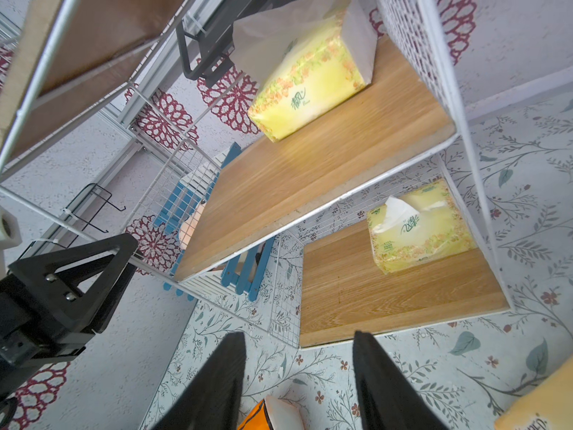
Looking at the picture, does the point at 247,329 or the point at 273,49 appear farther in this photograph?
the point at 247,329

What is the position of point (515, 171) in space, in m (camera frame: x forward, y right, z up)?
(0.331, 0.333, 0.059)

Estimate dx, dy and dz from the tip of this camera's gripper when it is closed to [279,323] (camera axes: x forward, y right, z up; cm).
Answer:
(38.2, -1.8, -14.9)

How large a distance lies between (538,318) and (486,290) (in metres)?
0.05

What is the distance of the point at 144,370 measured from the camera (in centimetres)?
69.2

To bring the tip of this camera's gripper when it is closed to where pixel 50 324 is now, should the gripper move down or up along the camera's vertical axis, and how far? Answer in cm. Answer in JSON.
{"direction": "down", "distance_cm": 3.0}

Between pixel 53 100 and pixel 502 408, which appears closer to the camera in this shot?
pixel 53 100

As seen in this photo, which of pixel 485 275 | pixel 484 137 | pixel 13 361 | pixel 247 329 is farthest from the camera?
pixel 247 329

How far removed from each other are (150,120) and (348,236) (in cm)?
65.3

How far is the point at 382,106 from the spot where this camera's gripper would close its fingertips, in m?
0.17

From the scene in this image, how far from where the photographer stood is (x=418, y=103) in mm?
161

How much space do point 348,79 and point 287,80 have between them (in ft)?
0.19

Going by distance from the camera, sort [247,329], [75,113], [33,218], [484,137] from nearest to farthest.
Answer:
[75,113] → [484,137] → [247,329] → [33,218]

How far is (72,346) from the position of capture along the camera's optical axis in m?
0.22

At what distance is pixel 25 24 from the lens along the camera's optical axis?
0.384 ft

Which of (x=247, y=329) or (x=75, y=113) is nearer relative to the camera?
(x=75, y=113)

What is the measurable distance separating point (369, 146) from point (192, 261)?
22.0 centimetres

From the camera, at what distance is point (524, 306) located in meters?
0.25

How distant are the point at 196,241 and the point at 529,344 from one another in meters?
0.38

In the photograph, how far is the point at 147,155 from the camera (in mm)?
789

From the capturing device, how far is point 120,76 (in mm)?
269

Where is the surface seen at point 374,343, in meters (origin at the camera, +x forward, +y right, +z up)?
(0.084, 0.031, -0.042)

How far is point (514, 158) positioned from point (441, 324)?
0.26 meters

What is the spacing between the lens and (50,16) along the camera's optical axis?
0.11 m

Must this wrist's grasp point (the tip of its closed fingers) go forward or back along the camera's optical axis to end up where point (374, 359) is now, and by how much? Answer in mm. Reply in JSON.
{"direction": "back", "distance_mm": 18}

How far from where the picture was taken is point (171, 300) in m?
0.77

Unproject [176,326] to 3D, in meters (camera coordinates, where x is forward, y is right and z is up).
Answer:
(0.766, -0.338, -0.320)
